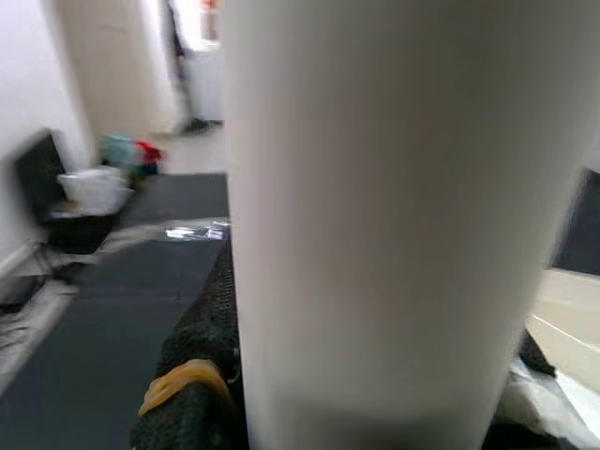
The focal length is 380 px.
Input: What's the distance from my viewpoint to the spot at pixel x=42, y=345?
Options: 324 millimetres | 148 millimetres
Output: 324 millimetres
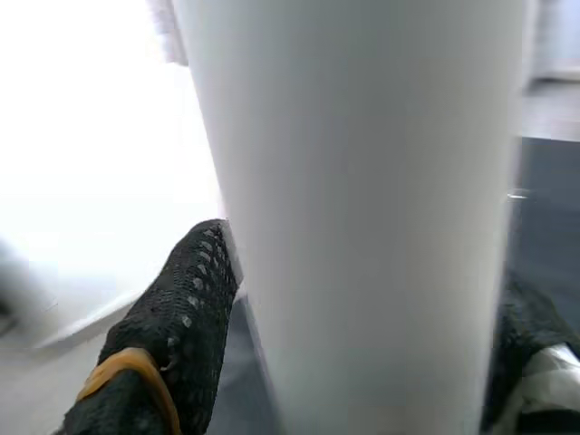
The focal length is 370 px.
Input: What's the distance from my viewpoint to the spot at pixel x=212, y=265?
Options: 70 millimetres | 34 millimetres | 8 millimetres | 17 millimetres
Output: 70 millimetres
